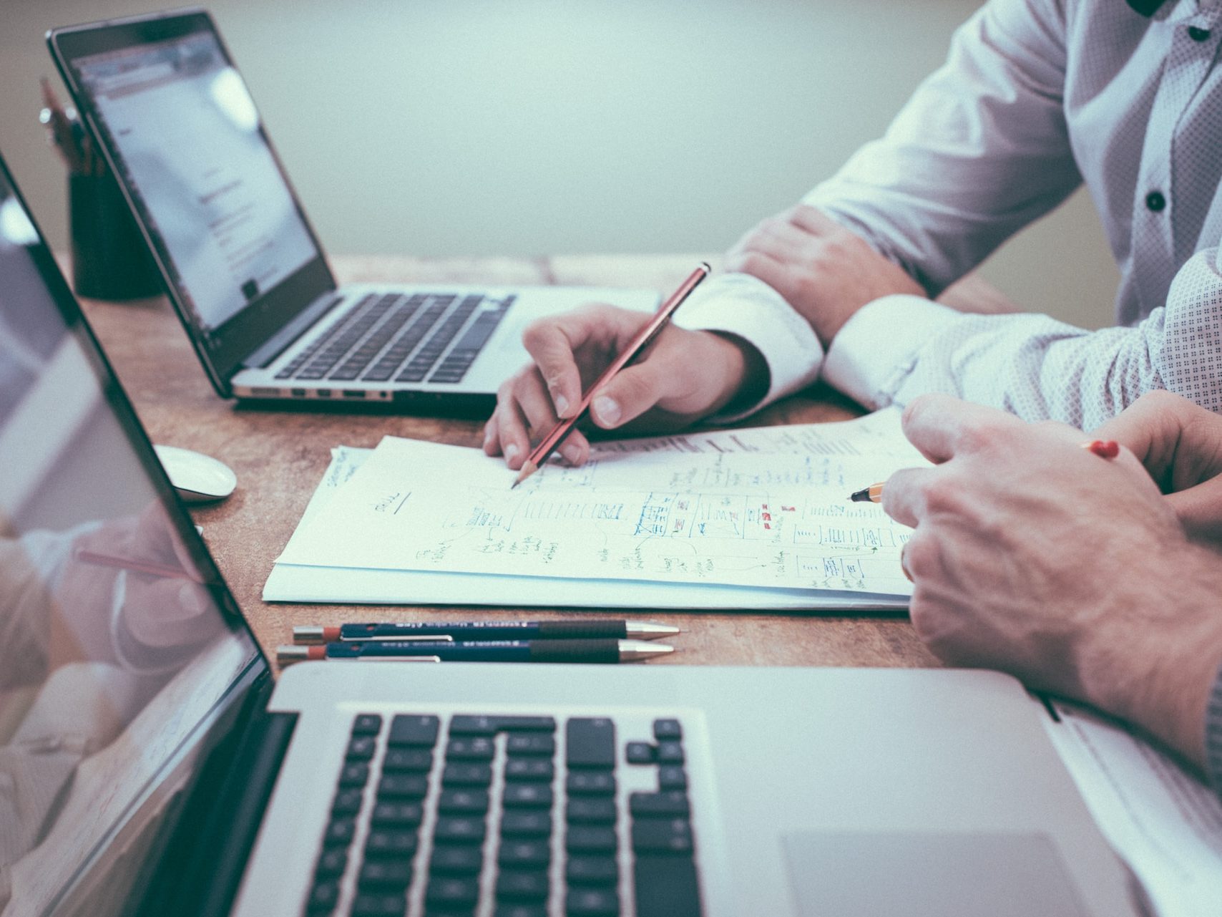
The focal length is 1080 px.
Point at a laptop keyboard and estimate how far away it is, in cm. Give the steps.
Position in the image: (401, 340)
Endpoints: (276, 374), (509, 308)
Apparent size = sqrt((509 - 276)^2 + (374 - 308)^2) = 242 px
Actual size: about 14.1 cm
Depth = focal length * actual size / apparent size = 1080 * 14.1 / 242 = 62.9 cm
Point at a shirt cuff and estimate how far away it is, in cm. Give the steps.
Position in the image: (758, 331)
Endpoints: (705, 283), (809, 383)
Apparent size = sqrt((809 - 705)^2 + (383 - 283)^2) = 144 px
Actual size: about 8.1 cm
Depth = focal length * actual size / apparent size = 1080 * 8.1 / 144 = 60.8 cm
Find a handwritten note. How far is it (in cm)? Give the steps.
Position in the image: (611, 520)
Endpoints: (313, 515), (904, 530)
Apparent size = sqrt((904 - 313)^2 + (530 - 515)^2) = 591 px
Actual size: about 25.3 cm
Depth = focal length * actual size / apparent size = 1080 * 25.3 / 591 = 46.2 cm
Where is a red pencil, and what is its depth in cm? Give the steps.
Position in the image: (610, 372)
Endpoints: (512, 487), (705, 264)
Apparent size = sqrt((705 - 512)^2 + (487 - 264)^2) = 295 px
Actual size: about 14.2 cm
Depth = focal length * actual size / apparent size = 1080 * 14.2 / 295 = 52.0 cm
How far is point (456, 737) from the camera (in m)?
0.343
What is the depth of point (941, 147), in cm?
72.2
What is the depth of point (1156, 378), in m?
0.493
